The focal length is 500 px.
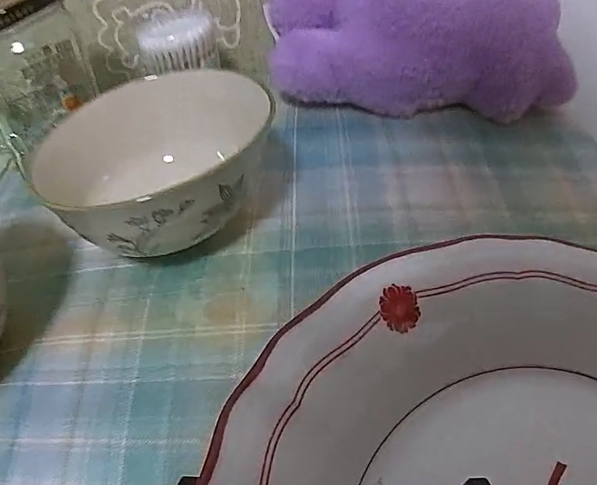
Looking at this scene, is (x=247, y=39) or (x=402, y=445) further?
(x=247, y=39)

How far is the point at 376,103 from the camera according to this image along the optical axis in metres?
0.339

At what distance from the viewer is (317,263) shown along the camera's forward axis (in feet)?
0.816

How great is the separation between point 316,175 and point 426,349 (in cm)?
18.8

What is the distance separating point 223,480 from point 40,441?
5.76 inches

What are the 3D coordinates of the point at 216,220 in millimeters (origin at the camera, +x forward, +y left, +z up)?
(228, 38, 11)

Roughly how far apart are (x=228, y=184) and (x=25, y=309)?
0.141 meters

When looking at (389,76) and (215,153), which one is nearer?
(215,153)

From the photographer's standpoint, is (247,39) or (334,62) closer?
(334,62)

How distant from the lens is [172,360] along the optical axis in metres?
0.216

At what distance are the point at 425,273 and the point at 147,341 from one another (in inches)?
5.75

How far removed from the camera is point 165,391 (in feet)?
0.672

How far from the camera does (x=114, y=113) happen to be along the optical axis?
0.877 ft

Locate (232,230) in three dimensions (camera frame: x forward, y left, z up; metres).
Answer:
(0.274, 0.036, 0.007)

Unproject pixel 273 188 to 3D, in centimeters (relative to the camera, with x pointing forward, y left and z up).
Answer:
(29.7, 1.5, 3.3)

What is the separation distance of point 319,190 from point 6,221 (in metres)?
0.221

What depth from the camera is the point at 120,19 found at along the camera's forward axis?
38.0 centimetres

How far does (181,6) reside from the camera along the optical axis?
378 millimetres

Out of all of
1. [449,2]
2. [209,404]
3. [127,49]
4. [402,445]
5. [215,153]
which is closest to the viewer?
[402,445]

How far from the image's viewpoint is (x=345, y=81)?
1.088 ft

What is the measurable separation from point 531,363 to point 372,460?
58 millimetres

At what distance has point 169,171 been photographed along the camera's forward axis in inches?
10.80

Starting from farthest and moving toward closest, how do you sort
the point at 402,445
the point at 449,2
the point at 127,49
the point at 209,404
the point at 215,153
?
the point at 127,49
the point at 449,2
the point at 215,153
the point at 209,404
the point at 402,445
